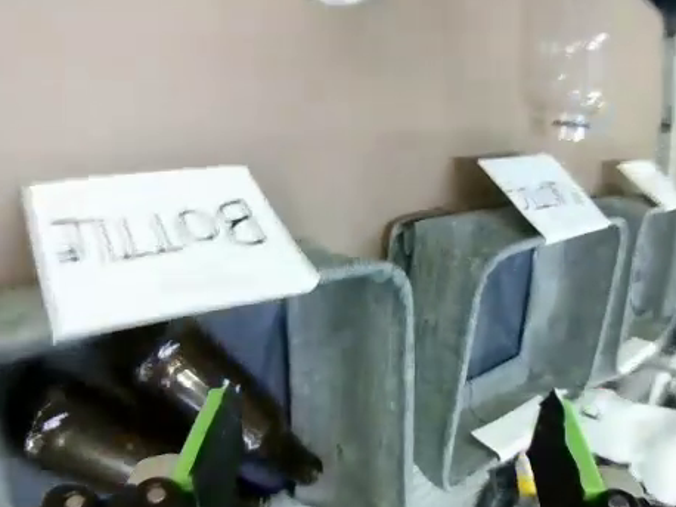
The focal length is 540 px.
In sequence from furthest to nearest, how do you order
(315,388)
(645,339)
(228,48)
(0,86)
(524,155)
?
1. (645,339)
2. (524,155)
3. (315,388)
4. (228,48)
5. (0,86)

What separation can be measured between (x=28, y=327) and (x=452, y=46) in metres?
0.40

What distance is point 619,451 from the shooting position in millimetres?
763

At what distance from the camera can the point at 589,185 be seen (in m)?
0.67

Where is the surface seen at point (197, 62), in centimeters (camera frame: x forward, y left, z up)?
(29.9, 8.4, 11.4)

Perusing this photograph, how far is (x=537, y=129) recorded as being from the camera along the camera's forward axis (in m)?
0.56

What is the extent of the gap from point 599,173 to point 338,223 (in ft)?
1.58

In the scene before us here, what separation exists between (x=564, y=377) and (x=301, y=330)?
1.256 feet

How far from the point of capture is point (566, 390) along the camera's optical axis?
1.917ft

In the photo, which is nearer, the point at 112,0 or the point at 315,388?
the point at 112,0

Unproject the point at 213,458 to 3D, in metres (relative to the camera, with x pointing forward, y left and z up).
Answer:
(0.119, 0.030, -0.049)

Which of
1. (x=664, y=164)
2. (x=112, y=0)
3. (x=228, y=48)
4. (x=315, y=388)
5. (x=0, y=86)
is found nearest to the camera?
(x=0, y=86)

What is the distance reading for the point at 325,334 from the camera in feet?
1.26

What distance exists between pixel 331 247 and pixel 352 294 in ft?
0.18

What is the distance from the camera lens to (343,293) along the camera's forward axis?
363 mm

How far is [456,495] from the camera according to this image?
2.988 feet

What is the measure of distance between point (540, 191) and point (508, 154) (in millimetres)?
82

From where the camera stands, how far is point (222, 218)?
278 millimetres

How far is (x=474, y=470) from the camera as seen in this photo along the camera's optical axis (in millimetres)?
453

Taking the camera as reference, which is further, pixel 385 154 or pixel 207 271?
pixel 385 154

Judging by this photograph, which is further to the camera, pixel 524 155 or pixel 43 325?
pixel 524 155

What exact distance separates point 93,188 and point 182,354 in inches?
3.90

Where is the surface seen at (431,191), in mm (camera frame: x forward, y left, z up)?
(458, -81, 54)
